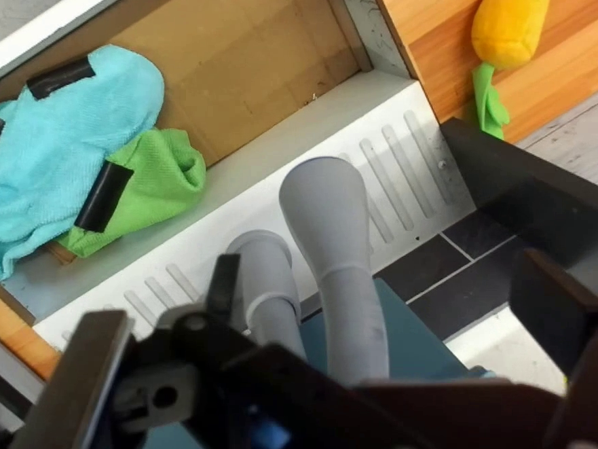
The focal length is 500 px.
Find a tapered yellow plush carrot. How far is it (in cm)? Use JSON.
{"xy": [513, 8], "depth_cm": 31.0}
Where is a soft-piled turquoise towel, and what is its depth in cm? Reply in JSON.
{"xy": [6, 206], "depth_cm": 35.1}
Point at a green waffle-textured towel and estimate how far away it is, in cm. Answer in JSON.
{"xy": [160, 155], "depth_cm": 33.9}
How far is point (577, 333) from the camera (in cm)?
11.8
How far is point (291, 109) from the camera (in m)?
0.425
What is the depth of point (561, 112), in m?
0.373
